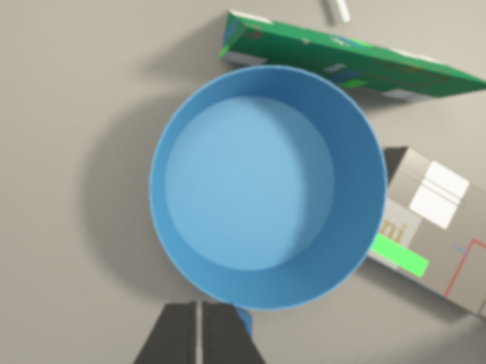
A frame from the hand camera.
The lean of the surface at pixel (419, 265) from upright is 90°.
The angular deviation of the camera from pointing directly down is 13°.
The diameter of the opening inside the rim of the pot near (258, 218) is 14.7 centimeters.
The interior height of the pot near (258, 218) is 5.2 centimeters.
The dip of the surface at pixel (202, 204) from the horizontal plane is 0°.
